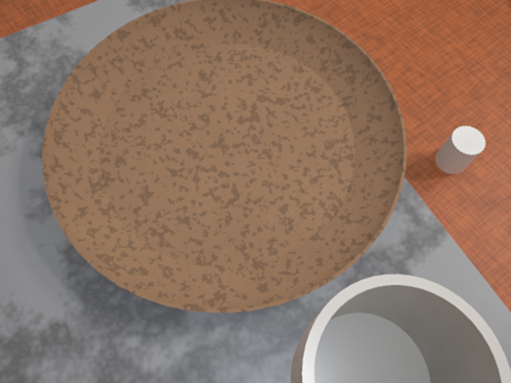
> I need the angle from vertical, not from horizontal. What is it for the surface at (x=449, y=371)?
1 deg.
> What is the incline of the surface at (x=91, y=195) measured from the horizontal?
27 deg.
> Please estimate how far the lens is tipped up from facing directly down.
24 deg.
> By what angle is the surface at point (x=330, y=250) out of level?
30 deg.
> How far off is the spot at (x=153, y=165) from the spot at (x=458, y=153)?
18.2 centimetres.
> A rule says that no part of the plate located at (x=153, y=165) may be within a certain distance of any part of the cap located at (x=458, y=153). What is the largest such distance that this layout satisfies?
2.5 centimetres.
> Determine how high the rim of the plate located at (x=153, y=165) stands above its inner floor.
1.6 centimetres.
